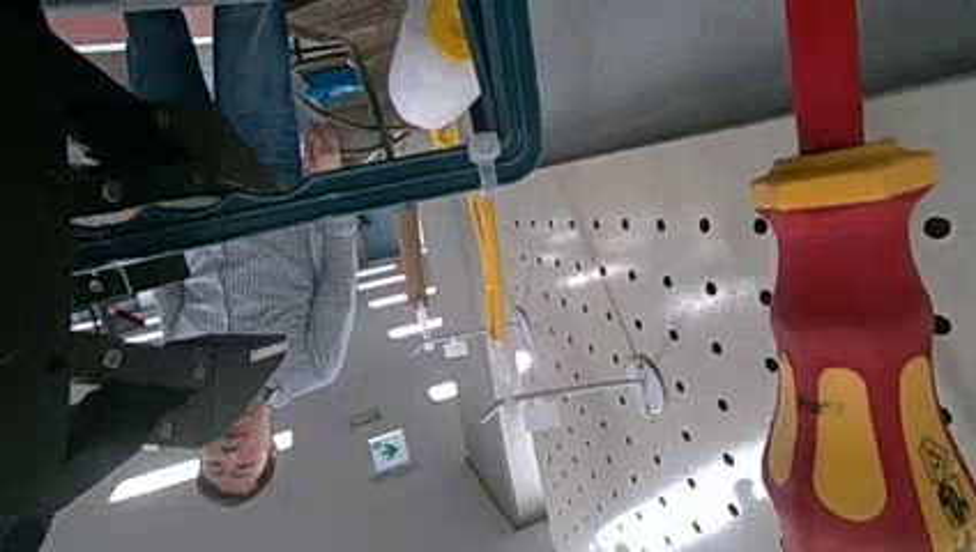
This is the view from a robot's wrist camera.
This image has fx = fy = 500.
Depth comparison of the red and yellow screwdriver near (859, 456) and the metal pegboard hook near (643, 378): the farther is the metal pegboard hook.
